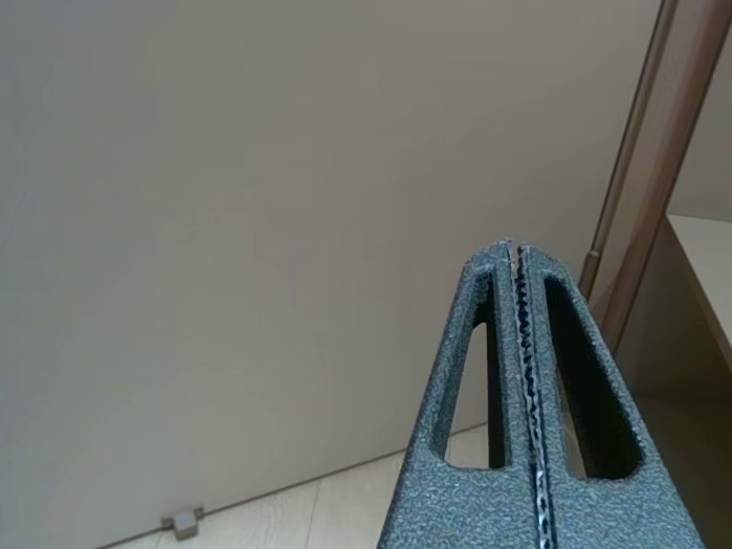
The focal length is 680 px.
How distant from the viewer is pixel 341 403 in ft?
3.090

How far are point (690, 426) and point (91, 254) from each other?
844 millimetres

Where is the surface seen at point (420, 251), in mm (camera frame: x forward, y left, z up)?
(845, -68, 29)

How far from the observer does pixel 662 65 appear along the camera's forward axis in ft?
2.559

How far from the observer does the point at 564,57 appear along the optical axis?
29.70 inches

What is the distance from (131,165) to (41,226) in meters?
0.098

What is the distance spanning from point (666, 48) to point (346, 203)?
415 millimetres

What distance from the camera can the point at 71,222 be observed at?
26.09 inches

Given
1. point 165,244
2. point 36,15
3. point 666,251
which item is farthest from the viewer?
point 666,251

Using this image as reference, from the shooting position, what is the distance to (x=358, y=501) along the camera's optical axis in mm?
986

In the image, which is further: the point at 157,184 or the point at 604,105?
the point at 604,105

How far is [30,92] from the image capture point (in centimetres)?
59.1

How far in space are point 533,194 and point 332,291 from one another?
0.284 meters

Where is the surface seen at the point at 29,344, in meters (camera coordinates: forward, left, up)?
(0.714, 0.331, -0.070)

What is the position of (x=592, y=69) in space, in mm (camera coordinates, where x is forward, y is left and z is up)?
(778, -263, 240)

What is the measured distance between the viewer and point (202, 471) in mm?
908

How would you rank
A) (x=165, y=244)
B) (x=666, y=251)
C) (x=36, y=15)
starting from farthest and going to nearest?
(x=666, y=251), (x=165, y=244), (x=36, y=15)

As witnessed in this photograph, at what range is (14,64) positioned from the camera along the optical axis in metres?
0.576

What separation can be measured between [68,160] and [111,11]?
136 mm

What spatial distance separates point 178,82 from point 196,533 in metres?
0.615

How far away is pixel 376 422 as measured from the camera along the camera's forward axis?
0.995 m

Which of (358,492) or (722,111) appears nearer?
(722,111)
